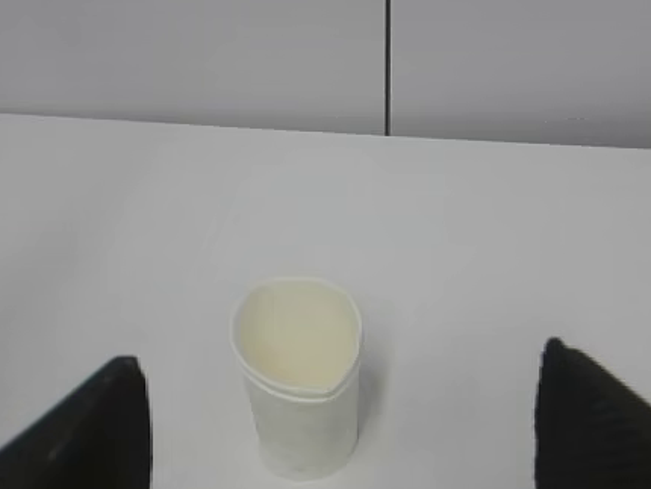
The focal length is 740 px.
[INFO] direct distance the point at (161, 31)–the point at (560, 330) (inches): 17.0
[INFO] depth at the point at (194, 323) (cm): 49.3
